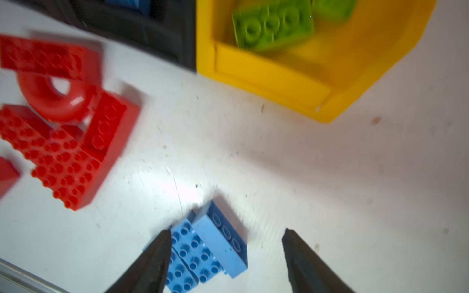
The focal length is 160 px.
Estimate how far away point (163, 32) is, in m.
0.131
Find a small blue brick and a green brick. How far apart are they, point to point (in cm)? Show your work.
Small blue brick: pixel (220, 237), depth ~ 15.7 cm
Green brick: pixel (271, 26), depth ~ 14.1 cm
Gap across the image ~ 18.5 cm
Depth gap = 15.7 - 14.1 = 1.6 cm
Distance = sqrt(gap across the image**2 + depth gap**2) = sqrt(18.5**2 + 1.6**2) = 18.6 cm
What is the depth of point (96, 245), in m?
0.203
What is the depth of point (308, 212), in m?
0.175
